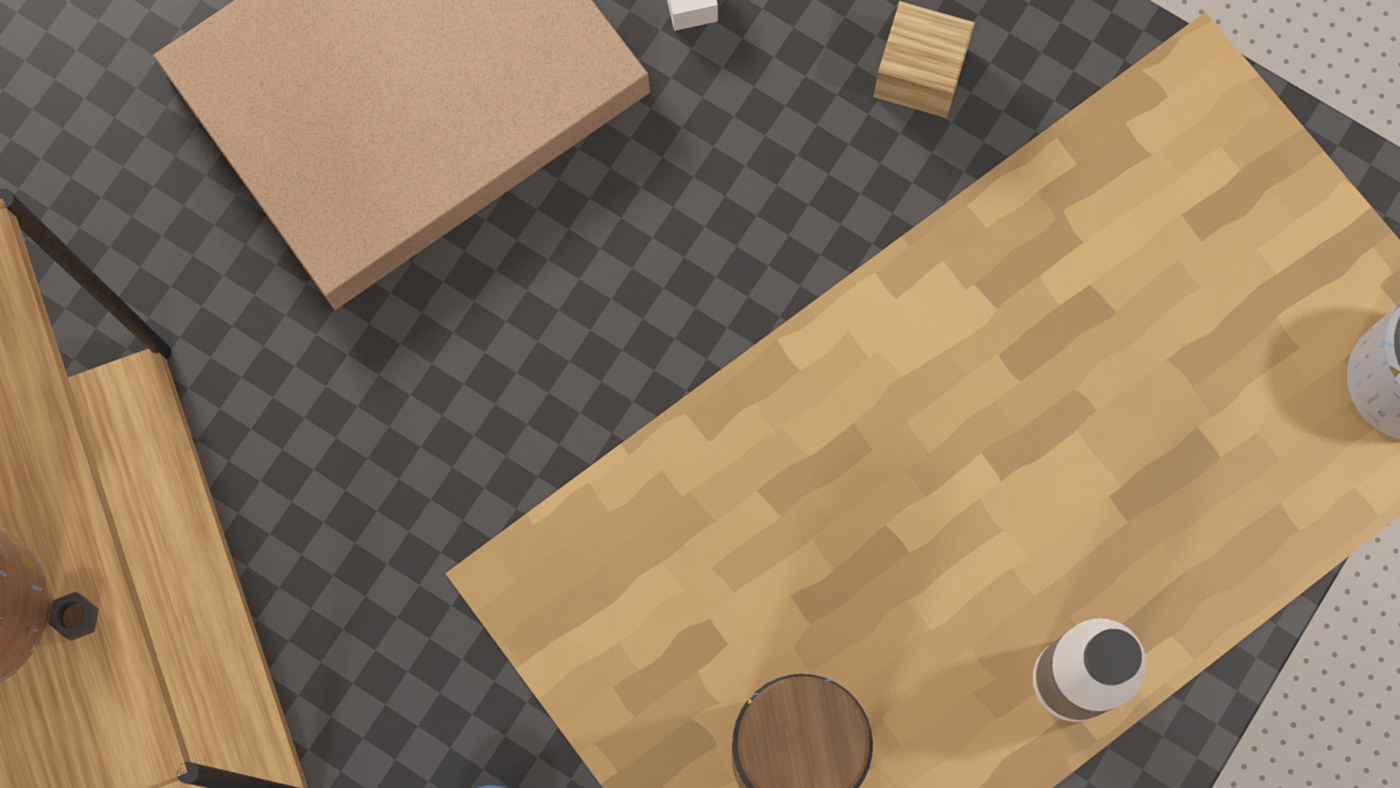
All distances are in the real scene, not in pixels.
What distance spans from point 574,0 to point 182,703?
0.496 m

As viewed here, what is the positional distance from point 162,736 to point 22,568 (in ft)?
0.333

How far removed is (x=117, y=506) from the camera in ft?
4.626

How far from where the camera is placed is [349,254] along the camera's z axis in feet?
4.663

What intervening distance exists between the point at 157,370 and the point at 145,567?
0.123 m

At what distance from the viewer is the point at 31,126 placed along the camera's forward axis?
147.9cm

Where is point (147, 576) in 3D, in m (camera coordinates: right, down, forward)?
(-0.335, 0.111, 1.401)

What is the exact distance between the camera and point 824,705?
4.106 ft

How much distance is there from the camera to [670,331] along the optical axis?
144.7cm

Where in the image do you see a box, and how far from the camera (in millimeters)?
(395, 113), 1440 millimeters

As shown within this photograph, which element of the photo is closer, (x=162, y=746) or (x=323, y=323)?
(x=162, y=746)

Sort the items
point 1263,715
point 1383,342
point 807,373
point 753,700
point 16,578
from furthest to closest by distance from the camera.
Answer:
point 1263,715
point 807,373
point 1383,342
point 753,700
point 16,578

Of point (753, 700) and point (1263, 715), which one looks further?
point (1263, 715)

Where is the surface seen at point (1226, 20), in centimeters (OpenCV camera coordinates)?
(51.5, -36.6, 226.1)

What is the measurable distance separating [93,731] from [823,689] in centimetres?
39.3

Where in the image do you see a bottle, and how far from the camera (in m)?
(1090,670), 1.257 m

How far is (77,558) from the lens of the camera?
1.087 metres

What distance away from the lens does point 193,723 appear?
1.382 meters

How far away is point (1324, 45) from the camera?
225.5 centimetres
